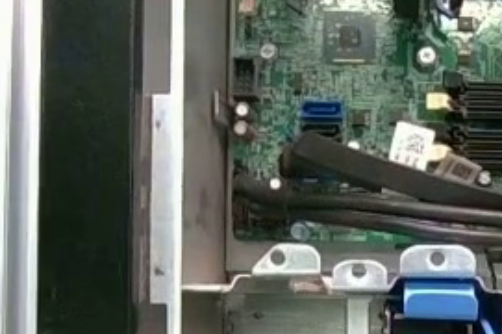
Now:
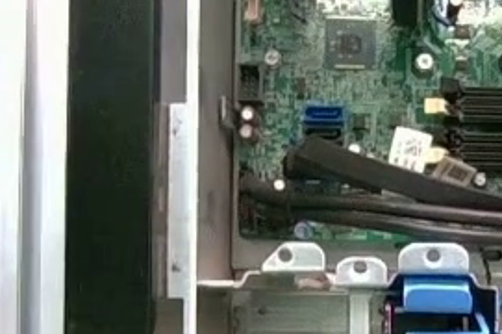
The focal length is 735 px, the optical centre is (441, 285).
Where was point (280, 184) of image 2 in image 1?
[276, 183]
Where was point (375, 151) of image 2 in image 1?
[375, 148]
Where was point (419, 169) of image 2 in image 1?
[421, 167]
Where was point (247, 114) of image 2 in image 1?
[241, 109]
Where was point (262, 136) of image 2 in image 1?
[257, 133]
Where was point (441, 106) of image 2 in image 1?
[444, 102]
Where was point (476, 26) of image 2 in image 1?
[480, 19]
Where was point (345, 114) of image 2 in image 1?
[344, 110]
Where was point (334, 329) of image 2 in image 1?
out of view
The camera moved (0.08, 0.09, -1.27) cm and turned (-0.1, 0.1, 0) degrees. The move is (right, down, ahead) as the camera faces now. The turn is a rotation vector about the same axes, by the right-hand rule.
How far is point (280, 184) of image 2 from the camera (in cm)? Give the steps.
In image 1: (276, 183)
Lens distortion: small
Without the rotation = (276, 183) rotated by (0.1, -0.1, 0) degrees = (275, 182)
Disparity in x = 275 - 280 = -5 px, too small to triangulate
Depth by eye ≈ 30.8 cm
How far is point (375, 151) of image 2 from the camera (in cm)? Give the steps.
In image 1: (375, 148)
Lens distortion: small
Without the rotation = (375, 148) rotated by (0.1, -0.1, 0) degrees = (374, 147)
Disparity in y = 147 - 151 = -4 px, too small to triangulate
Depth by eye ≈ 32.2 cm
